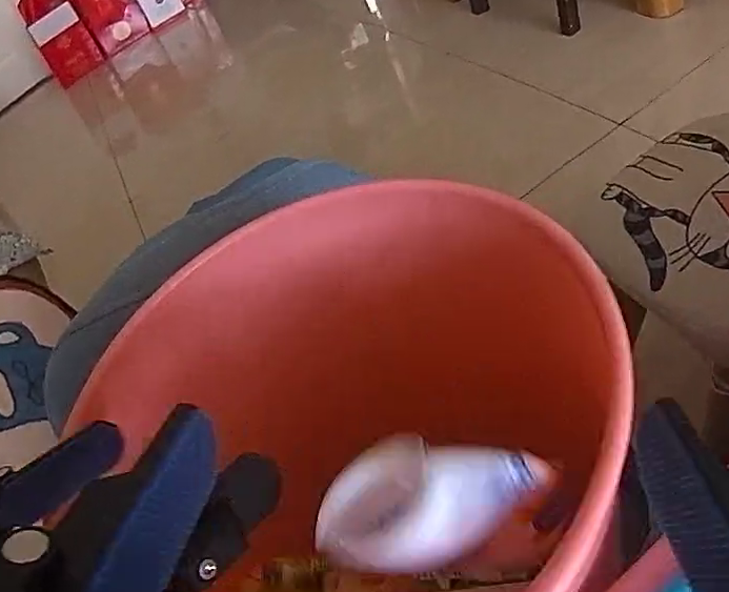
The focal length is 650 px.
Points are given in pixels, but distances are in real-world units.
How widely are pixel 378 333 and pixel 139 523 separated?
220 millimetres

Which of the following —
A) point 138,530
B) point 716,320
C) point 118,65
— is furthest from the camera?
point 118,65

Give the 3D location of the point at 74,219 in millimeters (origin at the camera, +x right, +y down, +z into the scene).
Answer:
(-792, -193, 1628)

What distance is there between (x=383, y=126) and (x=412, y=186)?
1103 millimetres

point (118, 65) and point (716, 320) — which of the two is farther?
point (118, 65)

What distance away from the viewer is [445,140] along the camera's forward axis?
1198 mm

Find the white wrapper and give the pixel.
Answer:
(420,511)

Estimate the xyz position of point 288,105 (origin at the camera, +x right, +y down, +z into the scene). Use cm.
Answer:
(-19.4, -46.9, 156.0)

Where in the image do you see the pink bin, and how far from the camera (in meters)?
(430, 284), 0.277 meters

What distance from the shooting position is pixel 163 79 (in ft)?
6.919

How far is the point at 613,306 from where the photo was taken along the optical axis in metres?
0.182

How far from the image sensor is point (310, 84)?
5.240 feet

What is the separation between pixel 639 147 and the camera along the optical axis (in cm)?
96.8

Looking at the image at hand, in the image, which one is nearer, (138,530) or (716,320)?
(138,530)

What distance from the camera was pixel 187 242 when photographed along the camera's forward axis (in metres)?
0.369

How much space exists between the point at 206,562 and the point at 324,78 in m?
1.585

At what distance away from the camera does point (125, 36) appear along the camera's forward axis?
8.390ft

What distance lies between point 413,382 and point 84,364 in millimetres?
187

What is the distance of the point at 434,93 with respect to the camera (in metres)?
1.323
